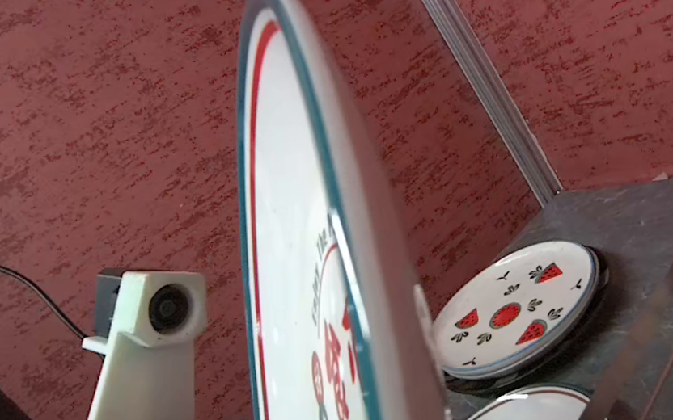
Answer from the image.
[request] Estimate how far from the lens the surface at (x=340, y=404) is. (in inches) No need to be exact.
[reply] 6 inches
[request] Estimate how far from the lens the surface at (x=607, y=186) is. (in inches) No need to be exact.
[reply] 32 inches
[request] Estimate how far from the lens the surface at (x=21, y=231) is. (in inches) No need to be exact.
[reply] 28 inches
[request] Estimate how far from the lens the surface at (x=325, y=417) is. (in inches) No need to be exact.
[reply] 7 inches
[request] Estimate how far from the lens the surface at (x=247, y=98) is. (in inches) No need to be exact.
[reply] 7 inches
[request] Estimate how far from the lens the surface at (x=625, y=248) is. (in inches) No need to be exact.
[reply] 23 inches
